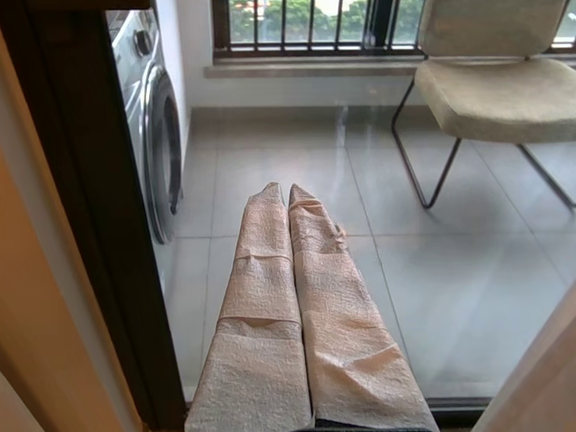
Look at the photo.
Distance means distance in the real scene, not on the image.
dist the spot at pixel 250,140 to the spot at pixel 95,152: 135 cm
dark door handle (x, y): not found
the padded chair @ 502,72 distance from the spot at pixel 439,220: 55 cm
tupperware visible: no
